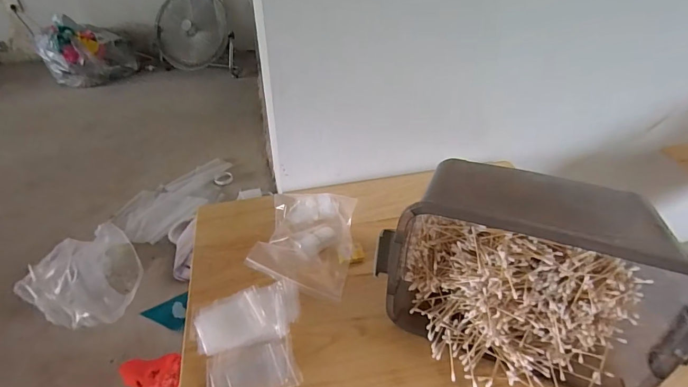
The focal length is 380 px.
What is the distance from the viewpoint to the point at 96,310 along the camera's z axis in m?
1.164

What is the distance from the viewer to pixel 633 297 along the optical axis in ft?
1.857

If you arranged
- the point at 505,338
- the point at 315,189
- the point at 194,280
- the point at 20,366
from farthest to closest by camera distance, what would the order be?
the point at 20,366
the point at 315,189
the point at 194,280
the point at 505,338

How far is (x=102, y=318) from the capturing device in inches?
45.94

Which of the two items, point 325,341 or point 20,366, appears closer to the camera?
point 325,341

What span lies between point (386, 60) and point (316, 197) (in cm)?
34.3

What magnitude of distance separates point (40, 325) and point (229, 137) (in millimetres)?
1214

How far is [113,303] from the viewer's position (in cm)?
118.1

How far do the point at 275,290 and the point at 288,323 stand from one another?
65 millimetres

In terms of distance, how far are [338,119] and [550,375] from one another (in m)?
0.616

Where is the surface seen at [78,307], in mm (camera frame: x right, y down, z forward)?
(-815, 349, 1150)

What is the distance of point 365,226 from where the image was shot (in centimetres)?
80.2

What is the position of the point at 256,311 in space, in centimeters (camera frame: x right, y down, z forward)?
(-14.3, 19.2, 61.6)

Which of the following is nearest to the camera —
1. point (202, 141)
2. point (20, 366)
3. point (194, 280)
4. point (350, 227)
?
point (194, 280)

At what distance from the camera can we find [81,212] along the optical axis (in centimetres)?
157.5

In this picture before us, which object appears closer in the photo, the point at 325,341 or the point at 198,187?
the point at 325,341

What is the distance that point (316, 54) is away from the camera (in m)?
0.812

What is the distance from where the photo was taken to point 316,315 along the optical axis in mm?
646

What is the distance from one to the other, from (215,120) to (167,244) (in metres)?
0.916

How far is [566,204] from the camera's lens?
0.516 metres

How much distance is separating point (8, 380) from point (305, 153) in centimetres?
115.4

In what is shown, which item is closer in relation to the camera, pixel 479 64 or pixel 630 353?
pixel 630 353

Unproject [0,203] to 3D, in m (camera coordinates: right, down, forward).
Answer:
(-1.398, 0.039, 1.514)
